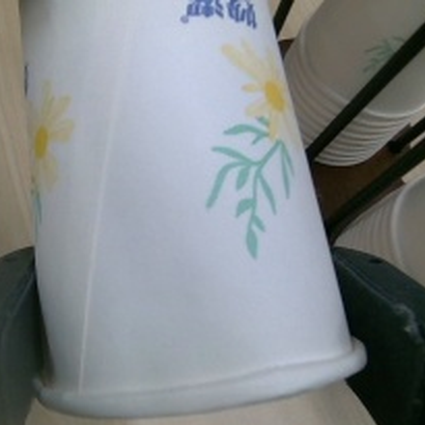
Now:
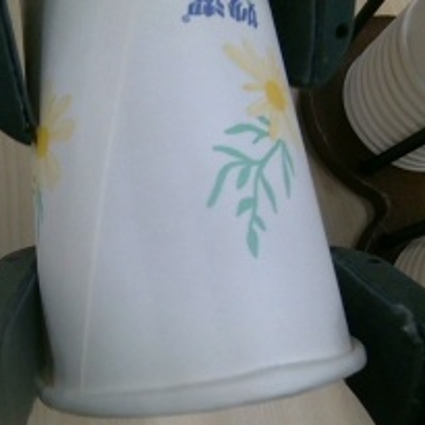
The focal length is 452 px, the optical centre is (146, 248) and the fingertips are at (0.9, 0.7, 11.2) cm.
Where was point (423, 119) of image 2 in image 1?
[331, 115]
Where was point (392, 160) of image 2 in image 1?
[314, 156]
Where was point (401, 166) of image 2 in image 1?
[323, 162]
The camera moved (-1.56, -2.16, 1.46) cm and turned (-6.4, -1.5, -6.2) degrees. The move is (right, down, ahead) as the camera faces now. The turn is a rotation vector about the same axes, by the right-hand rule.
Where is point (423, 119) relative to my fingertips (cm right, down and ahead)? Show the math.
Match in image 1: (331, 115)
Lens distortion: small
With the camera's turn undone = (331, 115) rotated by (6.4, 1.5, 6.2) degrees = (369, 79)
Shift in x = 369 − 423 = -54 px
Pixels from centre = 369 − 146 = 223 px
Depth = (focal length × move right − pixels from centre × move ahead) ÷ shift = (452 × (-1.56) − 223 × 1.46) ÷ (-54) = (-705.12 − 325.58) ÷ (-54) = -1030.7 ÷ (-54) = 19.1 cm
Right of the camera = (x − centre x) × depth ÷ focal length = (423 − 146) × 19.1 ÷ 452 = 11.7 cm
Down from the camera = (y − centre y) × depth ÷ focal length = (119 − 248) × 19.1 ÷ 452 = -5.5 cm
Offset = (right, down, depth) − fingertips = (11.7, -5.5, 19.1) − (0.9, 0.7, 11.2) = (10.8, -6.2, 7.9) cm
Would the fingertips close on that exact spot? no
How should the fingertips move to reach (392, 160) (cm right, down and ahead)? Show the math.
Match in image 1: (314, 156)
Lens distortion: small
With the camera's turn undone = (314, 156) rotated by (6.4, 1.5, 6.2) degrees = (345, 121)
Shift in x = 345 − 392 = -47 px
Pixels from centre = 345 − 146 = 199 px
Depth = (focal length × move right − pixels from centre × move ahead) ÷ shift = (452 × (-1.56) − 199 × 1.46) ÷ (-47) = (-705.12 − 290.54) ÷ (-47) = -995.66 ÷ (-47) = 21.2 cm
Right of the camera = (x − centre x) × depth ÷ focal length = (392 − 146) × 21.2 ÷ 452 = 11.5 cm
Down from the camera = (y − centre y) × depth ÷ focal length = (160 − 248) × 21.2 ÷ 452 = -4.1 cm
Offset = (right, down, depth) − fingertips = (11.5, -4.1, 21.2) − (0.9, 0.7, 11.2) = (10.6, -4.8, 10.0) cm
Would the fingertips close on that exact spot? no
